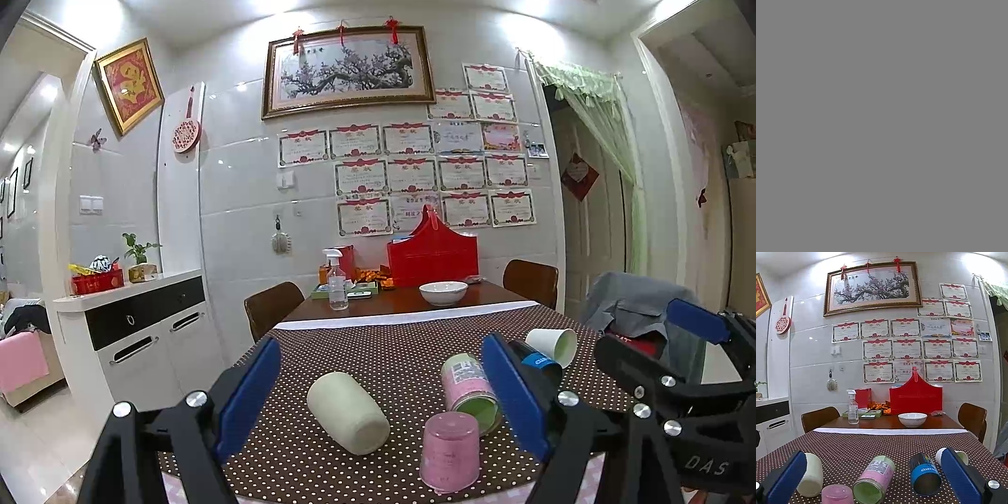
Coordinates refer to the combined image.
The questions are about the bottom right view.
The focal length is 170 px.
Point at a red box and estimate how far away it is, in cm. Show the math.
Location: (916, 399)
Edge pixels: (889, 391), (942, 390)
Size in the image = sqrt((942 - 889)^2 + (391 - 390)^2) = 53 px
Actual size: about 41.5 cm
Depth = focal length * actual size / size in the image = 170 * 41.5 / 53 = 133.1 cm
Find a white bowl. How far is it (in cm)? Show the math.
Location: (912, 419)
Edge pixels: (899, 420), (925, 420)
Size in the image = 925 - 899 = 26 px
Actual size: about 14.9 cm
Depth = focal length * actual size / size in the image = 170 * 14.9 / 26 = 97.4 cm
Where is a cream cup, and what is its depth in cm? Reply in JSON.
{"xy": [810, 474], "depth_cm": 33.2}
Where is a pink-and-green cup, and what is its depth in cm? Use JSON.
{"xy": [874, 480], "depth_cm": 31.2}
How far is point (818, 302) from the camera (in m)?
1.501
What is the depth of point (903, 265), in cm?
127.7
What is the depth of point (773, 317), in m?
1.596
